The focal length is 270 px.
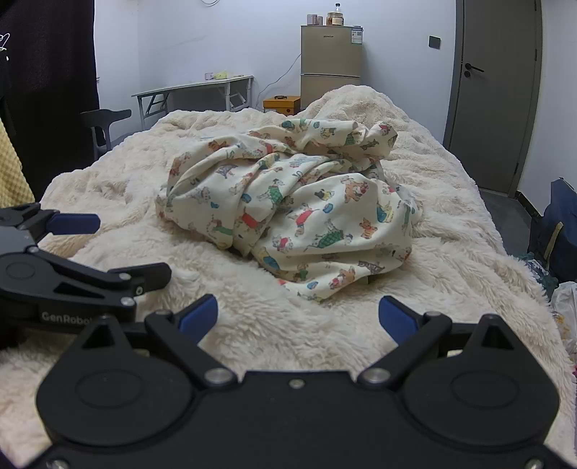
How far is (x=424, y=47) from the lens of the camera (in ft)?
4.803

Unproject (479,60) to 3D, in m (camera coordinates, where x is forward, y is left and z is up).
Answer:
(1.343, -1.367, 1.334)

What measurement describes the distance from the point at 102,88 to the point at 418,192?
2701mm

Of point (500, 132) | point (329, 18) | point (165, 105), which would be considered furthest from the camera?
point (165, 105)

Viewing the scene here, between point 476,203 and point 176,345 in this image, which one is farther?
point 476,203

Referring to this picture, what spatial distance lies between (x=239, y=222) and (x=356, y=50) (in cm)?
163.9

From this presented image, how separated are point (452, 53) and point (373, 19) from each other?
650 mm

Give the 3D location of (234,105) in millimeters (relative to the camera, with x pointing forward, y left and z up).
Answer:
(1889, 506, 1023)

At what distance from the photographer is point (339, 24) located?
1297 millimetres

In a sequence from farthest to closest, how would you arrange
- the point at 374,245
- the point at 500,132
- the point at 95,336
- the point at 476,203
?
the point at 500,132, the point at 476,203, the point at 374,245, the point at 95,336

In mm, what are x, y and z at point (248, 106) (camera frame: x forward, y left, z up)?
(2030, 427, 1083)

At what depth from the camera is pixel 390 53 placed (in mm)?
1576

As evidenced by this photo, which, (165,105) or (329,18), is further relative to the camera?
(165,105)

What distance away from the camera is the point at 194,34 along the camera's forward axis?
177.0 cm

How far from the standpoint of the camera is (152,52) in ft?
6.255

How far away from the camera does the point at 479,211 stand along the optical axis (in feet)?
1.190

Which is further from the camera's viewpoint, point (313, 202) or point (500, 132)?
point (500, 132)

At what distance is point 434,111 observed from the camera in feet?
5.711

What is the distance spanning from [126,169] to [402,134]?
33.97 inches

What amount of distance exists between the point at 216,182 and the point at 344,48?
162.4 centimetres

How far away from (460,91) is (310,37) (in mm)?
1197

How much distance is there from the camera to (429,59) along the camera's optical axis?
4.957ft

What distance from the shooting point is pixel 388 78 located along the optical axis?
169.6cm
